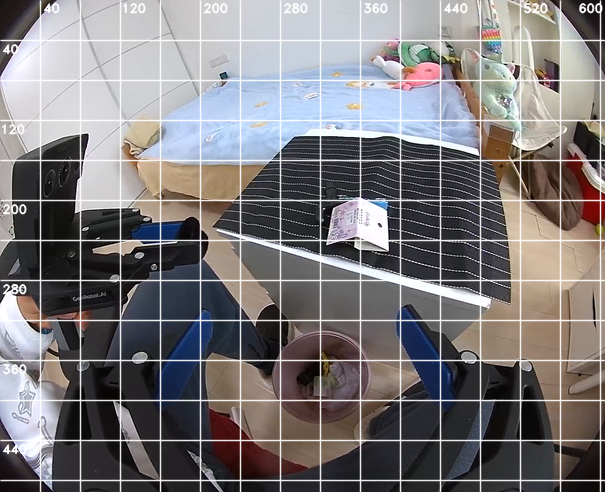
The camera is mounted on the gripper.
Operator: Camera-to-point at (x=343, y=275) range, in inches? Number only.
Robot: 10.7
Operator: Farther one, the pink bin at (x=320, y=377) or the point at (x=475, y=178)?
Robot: pink bin at (x=320, y=377)
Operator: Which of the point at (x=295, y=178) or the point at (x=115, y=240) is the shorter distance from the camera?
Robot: point at (x=115, y=240)
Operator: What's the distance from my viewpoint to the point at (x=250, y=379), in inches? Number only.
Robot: 25.3
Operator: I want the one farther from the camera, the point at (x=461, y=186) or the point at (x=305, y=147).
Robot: point at (x=305, y=147)
